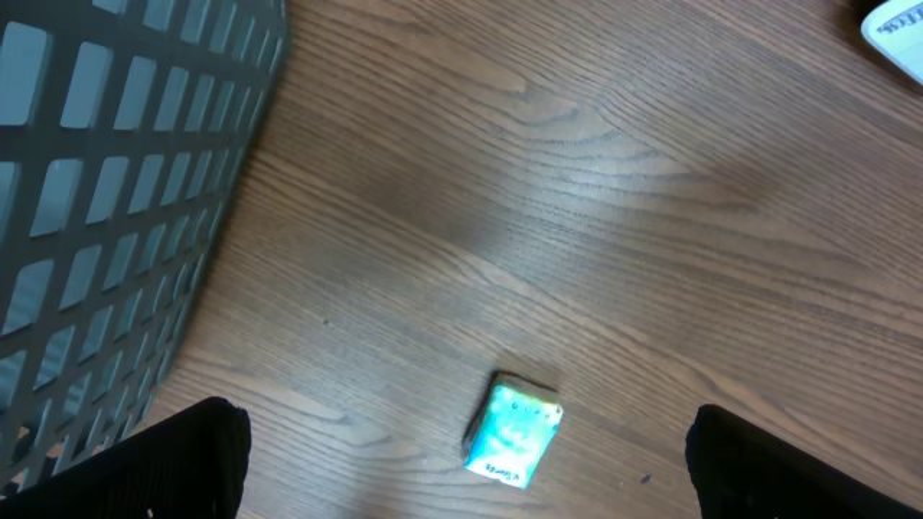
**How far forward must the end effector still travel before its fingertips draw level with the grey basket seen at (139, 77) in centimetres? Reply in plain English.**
The forward offset of the grey basket seen at (139, 77) from the gripper's fingertips along the approach axis is 9.9 centimeters.

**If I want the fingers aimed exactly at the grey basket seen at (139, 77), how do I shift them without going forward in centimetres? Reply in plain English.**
Depth aside, aligning with the grey basket seen at (139, 77) needs a move of 11.1 centimeters left and 5.9 centimeters up.

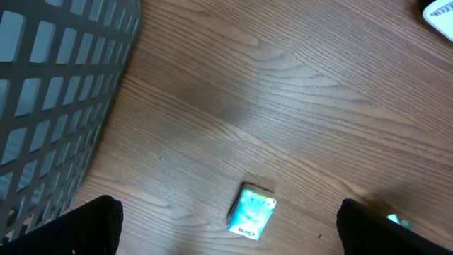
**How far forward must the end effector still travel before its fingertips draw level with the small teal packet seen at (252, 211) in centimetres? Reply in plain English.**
The forward offset of the small teal packet seen at (252, 211) from the gripper's fingertips along the approach axis is 17.9 centimeters.

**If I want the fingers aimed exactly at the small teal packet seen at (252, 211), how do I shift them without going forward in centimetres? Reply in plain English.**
Depth aside, aligning with the small teal packet seen at (252, 211) needs a move of 3.7 centimeters right and 18.7 centimeters down.

